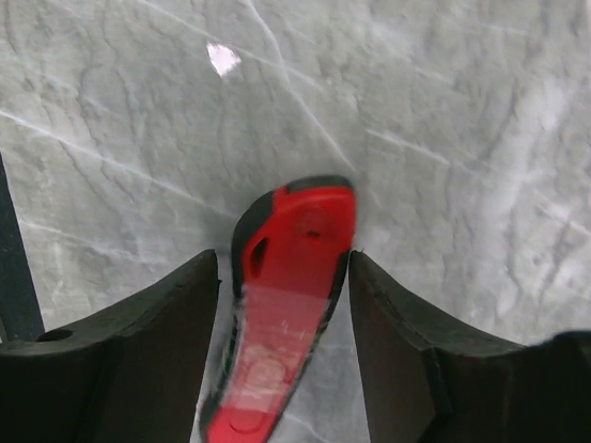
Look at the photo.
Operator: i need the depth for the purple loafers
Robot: This photo doesn't show any purple loafers.
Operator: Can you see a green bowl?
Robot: No.
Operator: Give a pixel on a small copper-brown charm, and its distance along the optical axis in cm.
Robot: I'd need a view that shows the small copper-brown charm, and this one doesn't.
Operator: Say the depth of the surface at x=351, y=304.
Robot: Around 16.1 centimeters.
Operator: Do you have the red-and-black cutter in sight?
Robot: Yes.
